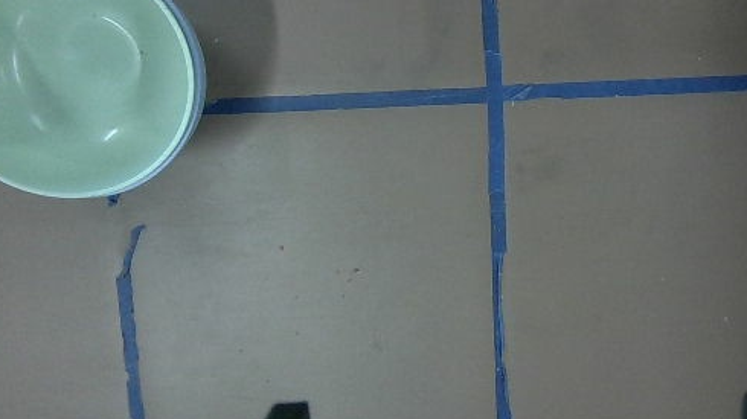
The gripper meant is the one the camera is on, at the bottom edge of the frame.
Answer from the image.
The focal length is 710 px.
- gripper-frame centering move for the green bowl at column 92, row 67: 9.6 inches left, 3.2 inches up
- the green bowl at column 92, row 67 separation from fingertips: 15.1 inches
